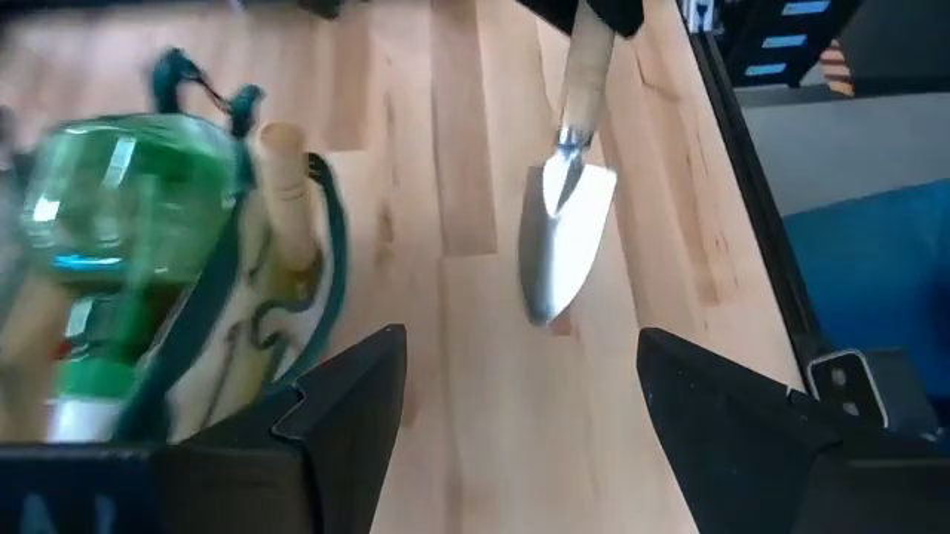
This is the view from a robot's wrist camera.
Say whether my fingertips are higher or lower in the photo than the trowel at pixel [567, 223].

Lower.

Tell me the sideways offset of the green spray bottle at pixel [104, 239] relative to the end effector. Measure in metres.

Left: 0.16 metres.

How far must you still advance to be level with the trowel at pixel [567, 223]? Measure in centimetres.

10 centimetres.

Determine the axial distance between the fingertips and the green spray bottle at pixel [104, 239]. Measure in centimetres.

9 centimetres.

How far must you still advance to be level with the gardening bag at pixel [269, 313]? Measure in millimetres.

104 millimetres.

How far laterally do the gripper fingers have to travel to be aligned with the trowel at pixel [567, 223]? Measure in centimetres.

Right: 3 centimetres.

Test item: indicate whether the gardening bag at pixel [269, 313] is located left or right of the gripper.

Left.

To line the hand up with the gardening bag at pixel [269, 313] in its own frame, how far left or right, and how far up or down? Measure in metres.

Left: 0.11 metres; down: 0.04 metres.

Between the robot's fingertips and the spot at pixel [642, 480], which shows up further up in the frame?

The robot's fingertips.

